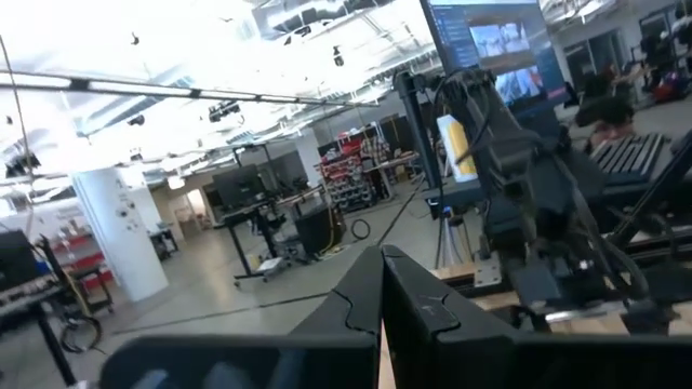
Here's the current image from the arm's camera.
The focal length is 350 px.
Q1. Find the depth of point (361, 146).
A1. 5.41 m

Q2. Point (387, 112) is less than 10 m from camera, true?
A2. Yep

Q3. Report the depth value at point (147, 135).
A3. 5.12 m

Q4. For point (194, 187) and point (318, 290), which is farther from the camera?
A4. Point (194, 187)

